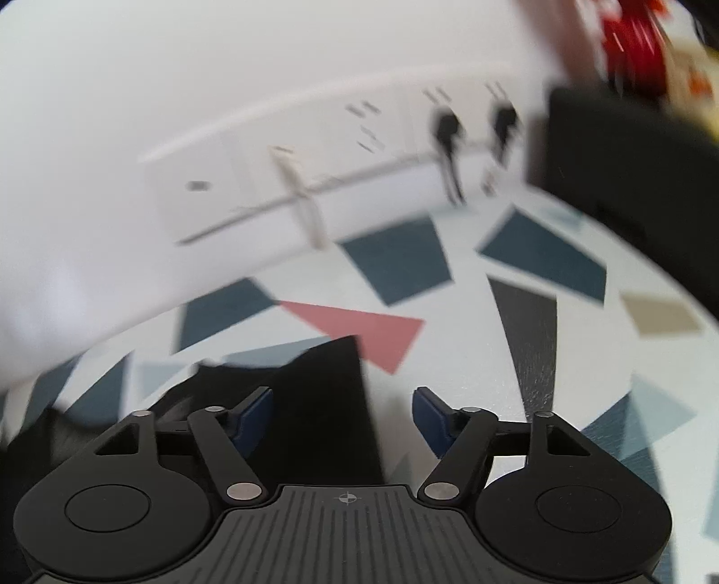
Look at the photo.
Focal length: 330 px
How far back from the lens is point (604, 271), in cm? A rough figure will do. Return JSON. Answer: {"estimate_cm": 23}
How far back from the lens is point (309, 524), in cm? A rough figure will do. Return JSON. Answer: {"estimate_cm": 5}
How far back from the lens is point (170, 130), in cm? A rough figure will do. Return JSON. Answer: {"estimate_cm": 24}
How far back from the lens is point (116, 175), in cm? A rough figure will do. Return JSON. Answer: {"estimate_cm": 24}
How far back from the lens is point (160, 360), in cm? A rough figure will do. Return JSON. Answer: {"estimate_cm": 28}
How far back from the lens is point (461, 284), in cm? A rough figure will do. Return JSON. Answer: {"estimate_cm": 26}
